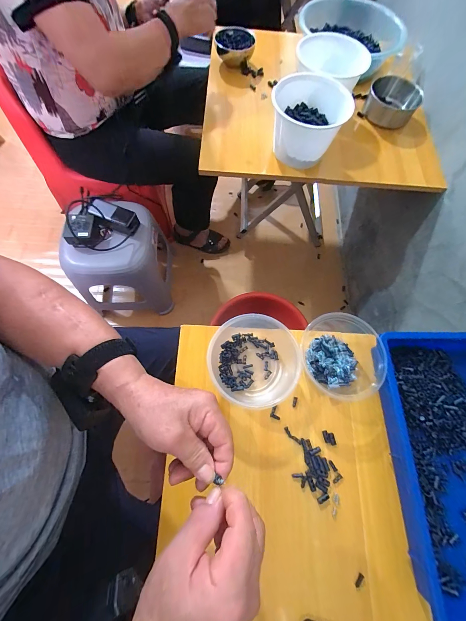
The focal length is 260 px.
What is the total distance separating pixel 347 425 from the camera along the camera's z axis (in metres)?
0.424

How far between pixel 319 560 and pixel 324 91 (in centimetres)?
88.4

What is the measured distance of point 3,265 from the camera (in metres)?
0.277

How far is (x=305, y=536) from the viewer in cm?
37.7

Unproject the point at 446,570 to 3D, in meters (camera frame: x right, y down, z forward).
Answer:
(0.295, 0.360, 0.358)

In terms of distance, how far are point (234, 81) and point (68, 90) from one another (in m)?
0.466

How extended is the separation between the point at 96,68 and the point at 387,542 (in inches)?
42.28

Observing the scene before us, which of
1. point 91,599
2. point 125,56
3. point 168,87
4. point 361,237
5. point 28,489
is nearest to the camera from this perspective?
point 28,489

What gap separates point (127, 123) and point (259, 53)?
44.2 centimetres

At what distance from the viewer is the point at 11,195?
1202mm

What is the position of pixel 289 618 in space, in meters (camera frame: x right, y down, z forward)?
(0.075, 0.410, 0.345)

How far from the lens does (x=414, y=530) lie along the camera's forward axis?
14.24 inches

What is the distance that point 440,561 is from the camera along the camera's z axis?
361 mm

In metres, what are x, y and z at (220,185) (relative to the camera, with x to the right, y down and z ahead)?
(-0.062, -0.613, 1.274)

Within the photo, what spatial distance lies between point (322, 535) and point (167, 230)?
1.013 metres

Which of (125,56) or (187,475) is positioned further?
(125,56)

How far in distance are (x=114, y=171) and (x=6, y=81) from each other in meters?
0.304

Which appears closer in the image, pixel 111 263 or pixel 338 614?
pixel 338 614

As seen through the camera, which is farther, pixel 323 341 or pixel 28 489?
pixel 323 341

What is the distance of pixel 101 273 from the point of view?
0.750 meters

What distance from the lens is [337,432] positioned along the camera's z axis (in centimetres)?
42.0

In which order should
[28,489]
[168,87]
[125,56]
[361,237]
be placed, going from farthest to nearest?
[361,237], [168,87], [125,56], [28,489]

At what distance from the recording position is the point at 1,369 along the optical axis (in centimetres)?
24.8
